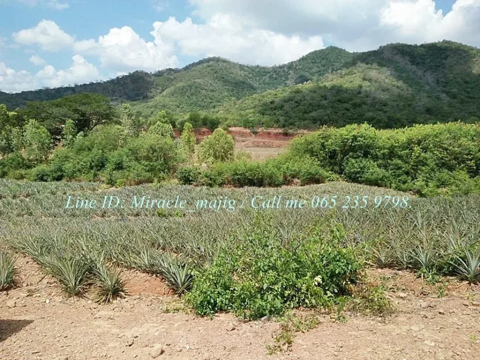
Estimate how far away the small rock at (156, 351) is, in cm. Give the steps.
Edges: (150, 355), (162, 346)
True span ~ 13.3 cm
Span in the image = sqrt((162 - 150)**2 + (355 - 346)**2) = 15 px
Focal length ~ 350 px
Depth = focal length * true span / span in the image = 350 * 13.3 / 15 = 310.3 cm
